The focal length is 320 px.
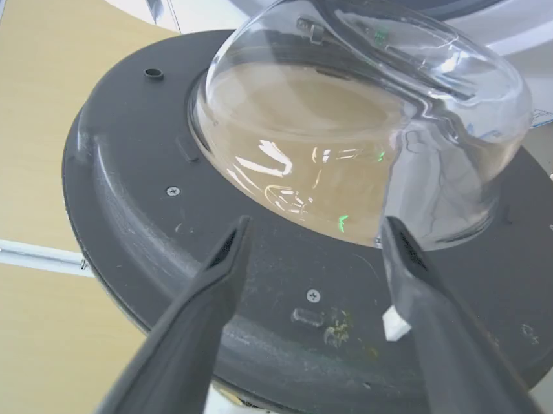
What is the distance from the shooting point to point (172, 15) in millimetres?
496

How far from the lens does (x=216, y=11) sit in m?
0.45

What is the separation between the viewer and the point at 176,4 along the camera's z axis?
468 mm

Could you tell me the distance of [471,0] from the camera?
0.34 m
